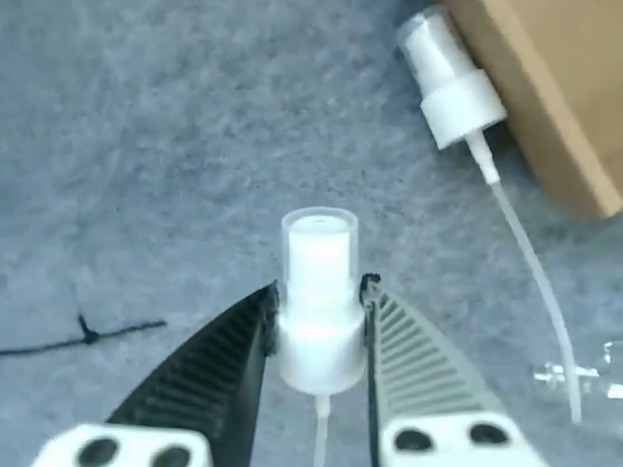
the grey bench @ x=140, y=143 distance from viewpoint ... 17.1 cm
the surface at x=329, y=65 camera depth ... 15.8 cm
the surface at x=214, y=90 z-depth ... 16.4 cm
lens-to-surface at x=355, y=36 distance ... 15.4 cm
